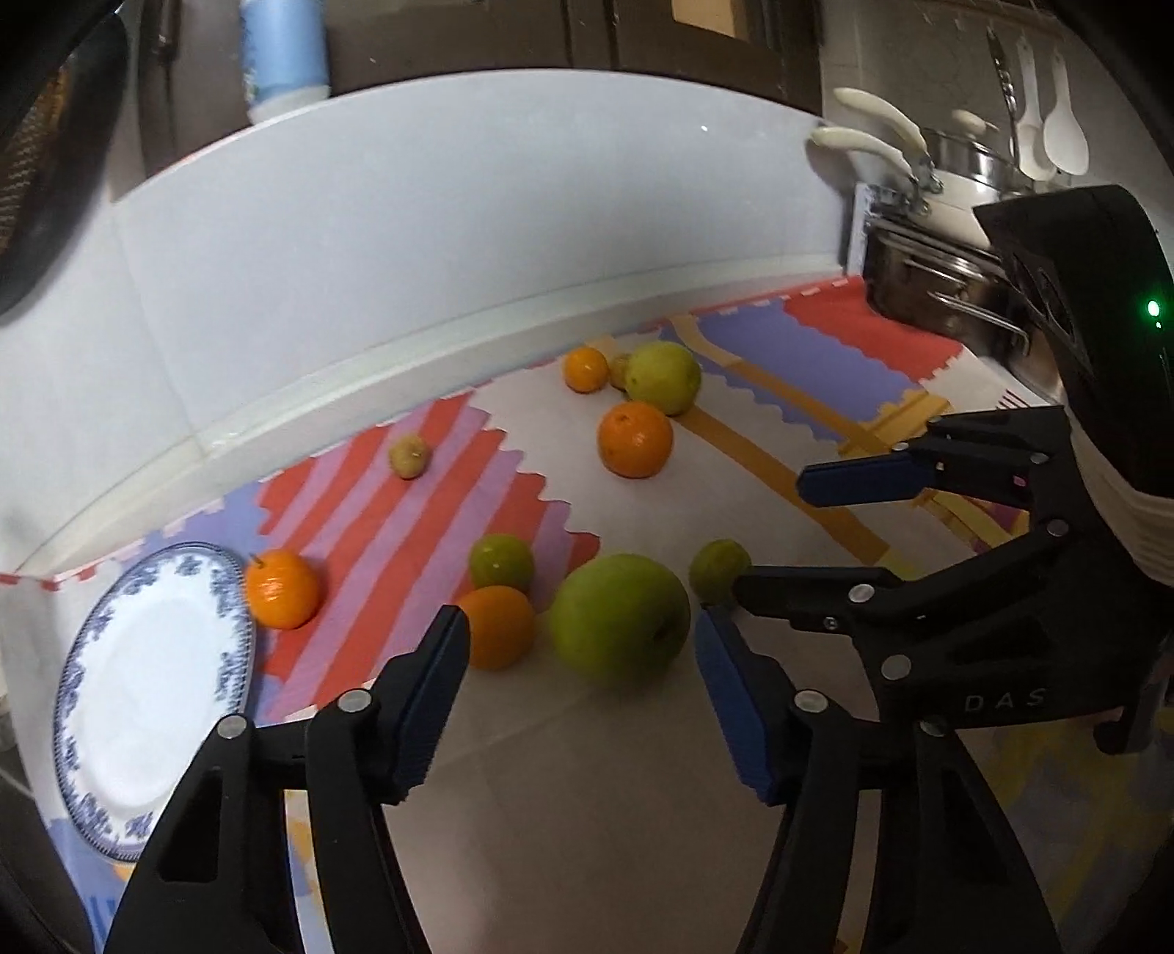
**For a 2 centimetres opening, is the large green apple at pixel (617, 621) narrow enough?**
no

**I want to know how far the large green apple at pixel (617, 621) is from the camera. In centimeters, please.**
14.0 centimetres.

